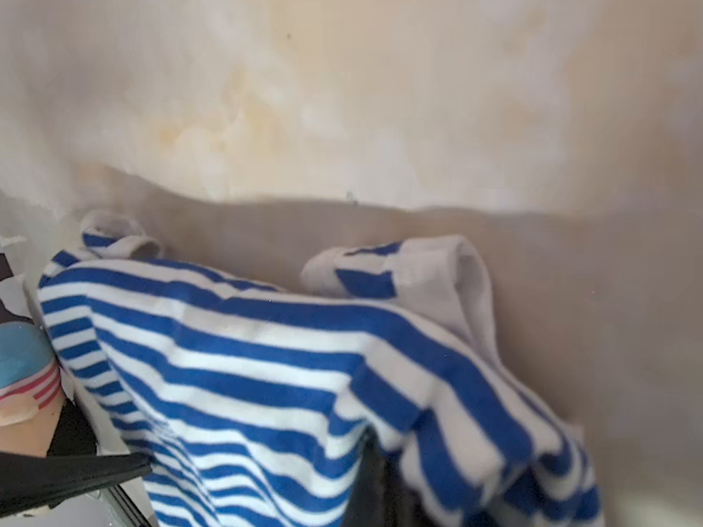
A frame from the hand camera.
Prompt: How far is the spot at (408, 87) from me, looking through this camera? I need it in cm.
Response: 8.2cm.

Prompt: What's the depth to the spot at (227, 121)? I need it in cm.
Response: 13.0cm.

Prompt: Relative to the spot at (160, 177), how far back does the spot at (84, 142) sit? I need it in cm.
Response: 4.7cm.

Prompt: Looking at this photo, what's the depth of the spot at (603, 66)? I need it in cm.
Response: 5.8cm.

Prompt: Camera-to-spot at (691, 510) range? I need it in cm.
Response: 7.7cm.

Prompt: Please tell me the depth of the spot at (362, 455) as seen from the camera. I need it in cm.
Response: 9.8cm.

